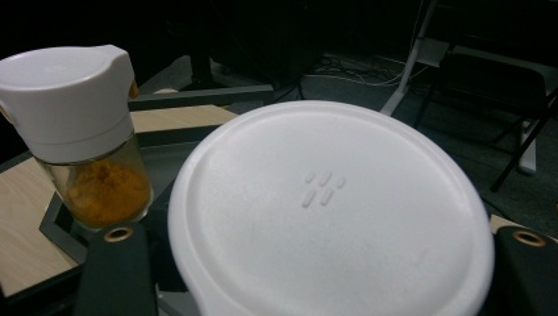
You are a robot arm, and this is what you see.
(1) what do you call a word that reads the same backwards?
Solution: a palindrome
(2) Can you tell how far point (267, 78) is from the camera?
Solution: 2.12 m.
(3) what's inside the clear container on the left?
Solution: orange-yellow powder
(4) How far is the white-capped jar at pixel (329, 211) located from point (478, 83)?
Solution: 1.71 m or so.
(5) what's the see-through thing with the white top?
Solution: It's a glass jar with a white lid.
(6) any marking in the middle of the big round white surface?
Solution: Yes, there's a small cluster of five short slanted dashes in two rows.
